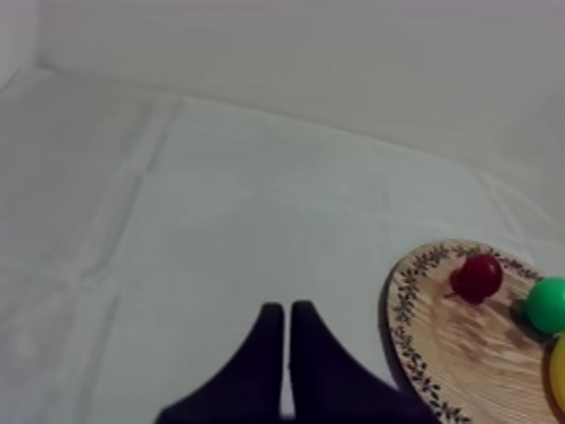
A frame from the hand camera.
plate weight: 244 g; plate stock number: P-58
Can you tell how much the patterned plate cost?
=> No, I can't tell what the plate cost from the photo.
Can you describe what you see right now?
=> I see a pale cloth-like surface with a round, leaf-patterned plate on the right holding a red, a green and a yellow object, and my dark gripper at the bottom.
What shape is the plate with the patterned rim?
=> Round
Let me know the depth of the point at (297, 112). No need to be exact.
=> Maybe 68 cm.
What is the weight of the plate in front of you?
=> 244 g
